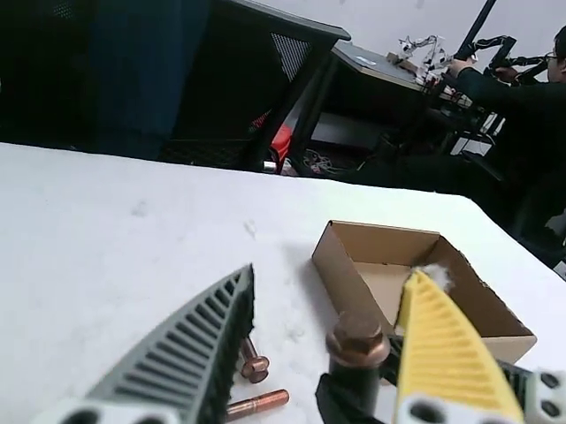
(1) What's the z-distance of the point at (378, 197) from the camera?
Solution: 23.8 inches
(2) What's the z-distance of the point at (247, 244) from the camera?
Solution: 15.5 inches
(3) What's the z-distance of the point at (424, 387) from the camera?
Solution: 3.3 inches
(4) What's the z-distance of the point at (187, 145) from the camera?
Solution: 26.6 inches
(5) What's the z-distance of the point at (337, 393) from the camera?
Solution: 5.2 inches
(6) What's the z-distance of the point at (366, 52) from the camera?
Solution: 86.9 inches
